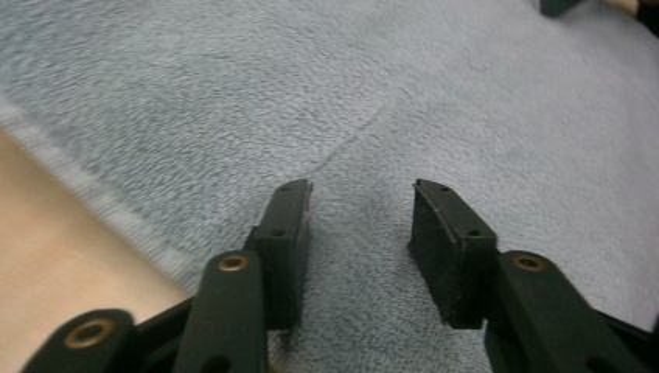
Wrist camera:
Query: Which one's further back, the paler hem at column 95, row 196 or the spot at column 380, row 159?
Result: the spot at column 380, row 159
Query: How much distance lies between the spot at column 126, row 148 and the paler hem at column 95, row 196, point to point? Answer in inches.
Result: 0.8 in
Query: Can you tell how far the spot at column 264, row 20 is from the camera? Answer in inches.
Result: 6.8 in
Query: Measure the straight-line distance from the spot at column 425, row 48 to the spot at column 219, row 250. Answer in inches.
Result: 6.7 in
Query: How far is the spot at column 389, row 229 from where the picture was taken? Answer in inches.
Result: 5.1 in
